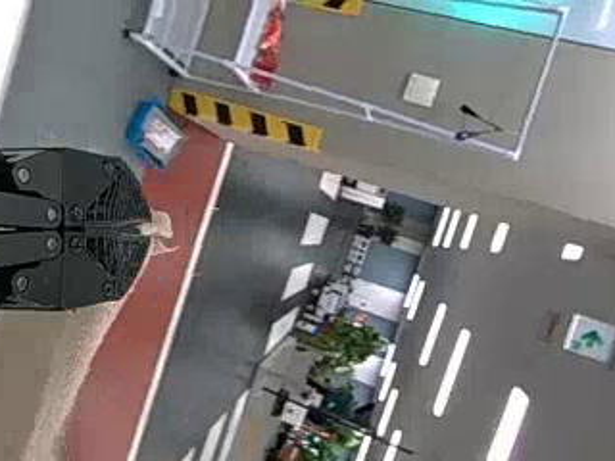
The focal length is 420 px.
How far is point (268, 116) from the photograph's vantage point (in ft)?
6.35

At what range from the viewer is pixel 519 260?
15.742ft

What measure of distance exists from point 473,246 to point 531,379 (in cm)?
417.3

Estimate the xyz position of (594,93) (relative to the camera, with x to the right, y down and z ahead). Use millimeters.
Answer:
(1136, -546, 1686)

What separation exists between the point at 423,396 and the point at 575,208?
6.32 metres

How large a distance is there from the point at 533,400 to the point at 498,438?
0.57 m

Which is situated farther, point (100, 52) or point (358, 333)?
point (358, 333)

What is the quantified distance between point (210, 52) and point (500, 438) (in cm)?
372.2

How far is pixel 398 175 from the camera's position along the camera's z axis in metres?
1.97

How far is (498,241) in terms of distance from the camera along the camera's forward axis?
5.81 m

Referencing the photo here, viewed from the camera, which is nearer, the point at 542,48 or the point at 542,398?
the point at 542,48

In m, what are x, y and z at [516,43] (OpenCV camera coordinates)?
(0.868, -0.783, 1.761)

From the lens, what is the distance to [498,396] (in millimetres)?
4029

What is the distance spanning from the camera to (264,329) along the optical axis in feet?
20.14

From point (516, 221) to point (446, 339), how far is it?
520.2 cm

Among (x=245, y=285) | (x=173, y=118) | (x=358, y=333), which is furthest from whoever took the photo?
(x=358, y=333)

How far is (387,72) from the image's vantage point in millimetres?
1850

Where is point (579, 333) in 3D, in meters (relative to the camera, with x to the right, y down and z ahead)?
(1.605, 0.609, 2.521)

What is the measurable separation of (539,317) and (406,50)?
2.93m

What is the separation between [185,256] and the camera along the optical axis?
2.83 meters

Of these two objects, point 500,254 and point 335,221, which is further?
point 335,221

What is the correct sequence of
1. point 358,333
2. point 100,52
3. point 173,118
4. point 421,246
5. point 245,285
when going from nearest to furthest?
point 100,52, point 173,118, point 245,285, point 358,333, point 421,246

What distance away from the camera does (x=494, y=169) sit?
1746 millimetres
